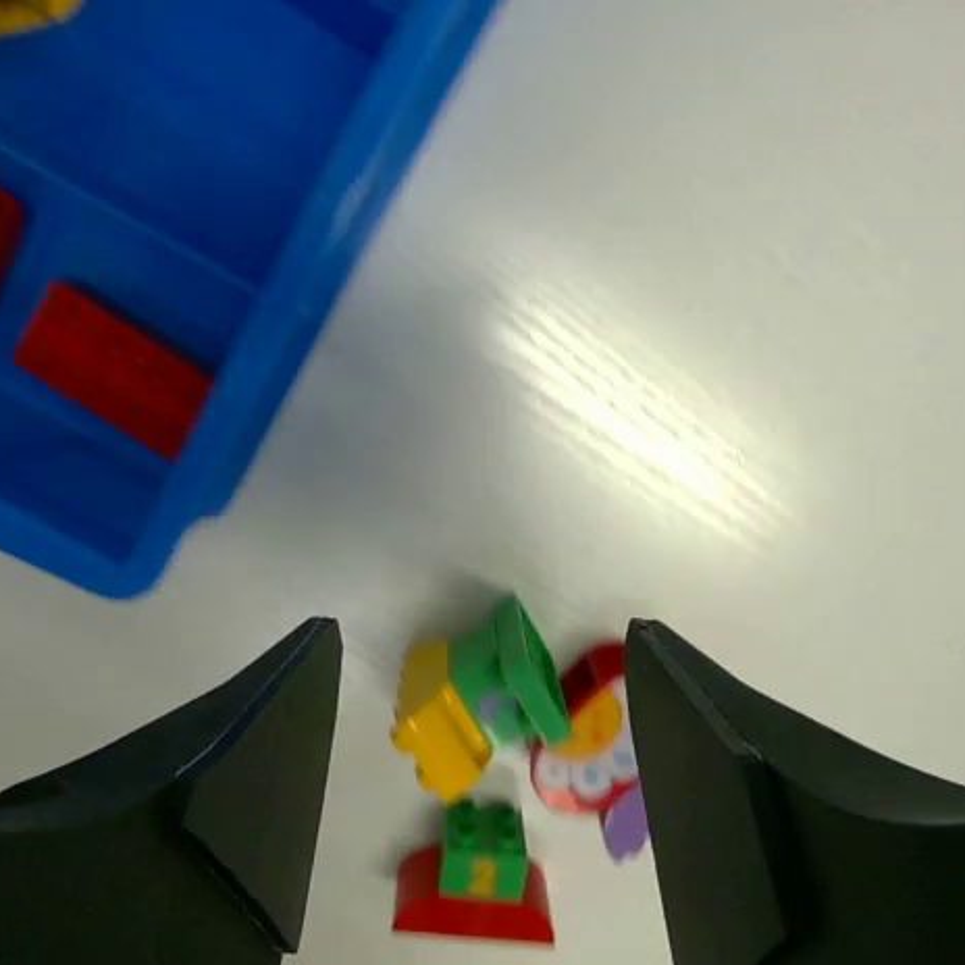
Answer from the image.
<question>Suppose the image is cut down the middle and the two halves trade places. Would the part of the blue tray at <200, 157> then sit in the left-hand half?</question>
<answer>No</answer>
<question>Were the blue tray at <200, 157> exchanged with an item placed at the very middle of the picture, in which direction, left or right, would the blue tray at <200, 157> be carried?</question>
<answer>Right</answer>
